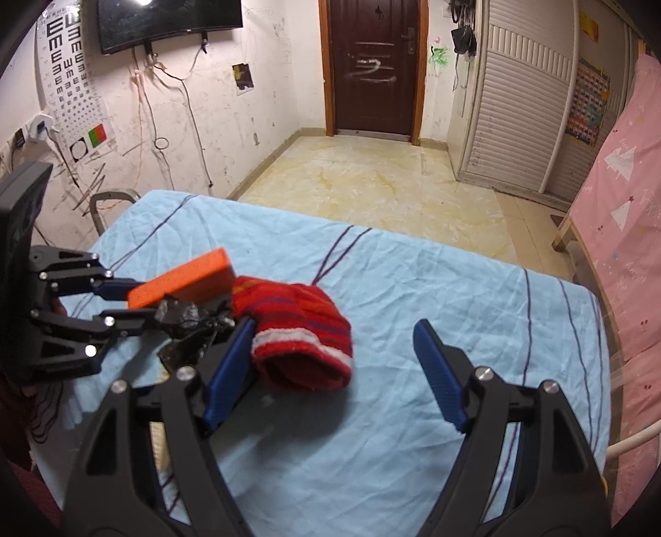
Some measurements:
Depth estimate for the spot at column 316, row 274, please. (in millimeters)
187 mm
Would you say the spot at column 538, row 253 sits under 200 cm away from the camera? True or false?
true
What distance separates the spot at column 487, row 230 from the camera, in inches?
51.8 in
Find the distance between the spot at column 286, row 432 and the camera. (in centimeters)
11.4 cm
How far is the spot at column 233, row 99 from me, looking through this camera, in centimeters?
125.9 cm
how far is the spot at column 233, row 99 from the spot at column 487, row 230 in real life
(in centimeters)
174.7 cm
